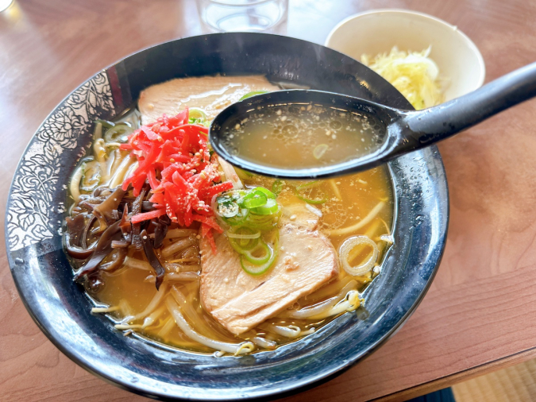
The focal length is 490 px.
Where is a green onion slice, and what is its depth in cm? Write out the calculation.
Pixel: (261, 267)
Edges: (244, 269), (276, 255)
Size in the image = √((276 − 244)² + (269 − 255)²) = 35 px
Actual size ≈ 1.7 cm
Distance from the camera = focal length × actual size / size in the image = 490 × 1.7 / 35 = 23.8 cm
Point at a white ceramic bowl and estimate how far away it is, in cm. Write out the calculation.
Pixel: (416, 40)
Edges: (340, 22), (484, 67)
Size in the image = √((484 − 340)² + (67 − 22)²) = 151 px
Actual size ≈ 9.1 cm
Distance from the camera = focal length × actual size / size in the image = 490 × 9.1 / 151 = 29.5 cm
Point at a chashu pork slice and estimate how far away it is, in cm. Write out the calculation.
Pixel: (197, 94)
Edges: (138, 104), (276, 86)
Size in the image = √((276 − 138)² + (104 − 86)²) = 139 px
Actual size ≈ 8.1 cm
Distance from the camera = focal length × actual size / size in the image = 490 × 8.1 / 139 = 28.6 cm
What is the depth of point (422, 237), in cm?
22.0
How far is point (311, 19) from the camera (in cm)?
33.4
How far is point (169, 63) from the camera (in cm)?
27.6
